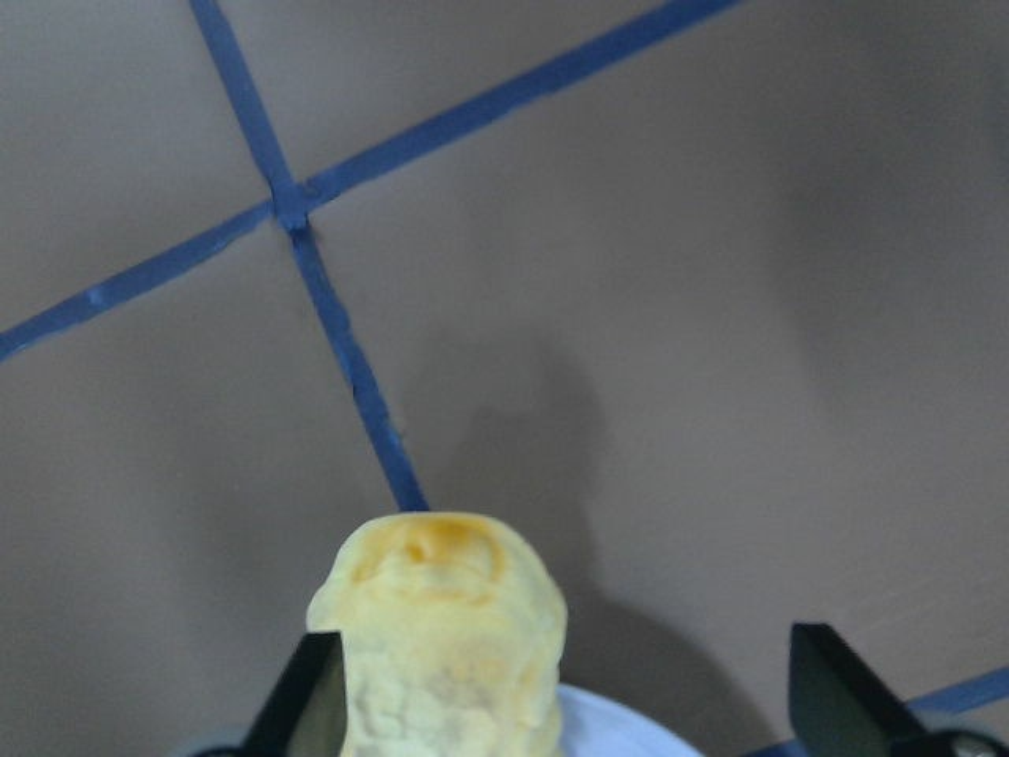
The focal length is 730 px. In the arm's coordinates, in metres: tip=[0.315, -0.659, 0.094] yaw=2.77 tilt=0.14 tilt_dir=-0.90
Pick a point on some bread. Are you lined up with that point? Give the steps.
Bread: at (446, 607)
Going straight down, the gripper lands at: (576, 543)
Error right in the image ≈ -0.033 m
Error up in the image ≈ -0.002 m
Image right, in the arm's axes = (cos(yaw), sin(yaw)) = (cos(2.77), sin(2.77)) = (-0.932, 0.363)
Image up, in the arm's axes = (-sin(yaw), cos(yaw)) = (-0.363, -0.932)
Move = error right × image right + error up × image up = -0.033 × (-0.932, 0.363) + (-0.002) × (-0.363, -0.932) = (0.031, -0.010) m
Goal = tip + move = (0.315, -0.659) + (0.031, -0.010) = (0.346, -0.669) m
Length of the move = √(0.031² + (-0.010)²) = 0.033 m
Lined up (within 0.02 m)? 0.033 ≥ 0.02, so no
